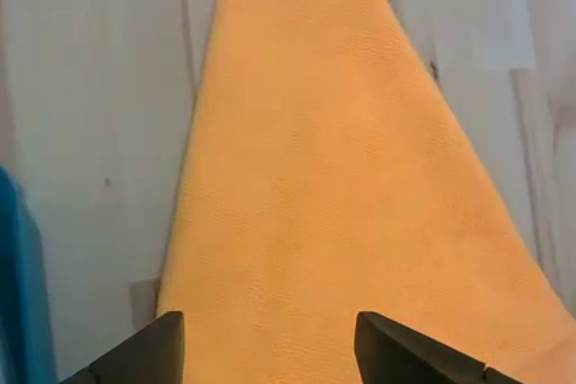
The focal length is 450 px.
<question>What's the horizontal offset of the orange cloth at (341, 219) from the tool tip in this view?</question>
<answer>5.1 centimeters right</answer>
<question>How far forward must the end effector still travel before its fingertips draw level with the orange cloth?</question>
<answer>14.2 centimeters</answer>
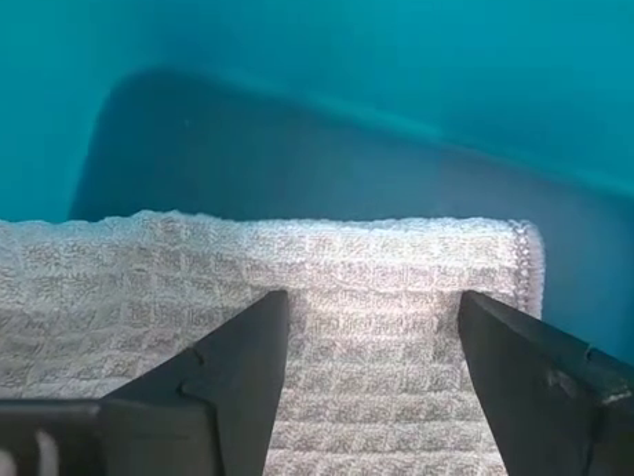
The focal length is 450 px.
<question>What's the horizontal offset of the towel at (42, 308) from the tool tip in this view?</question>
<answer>7.5 centimeters left</answer>
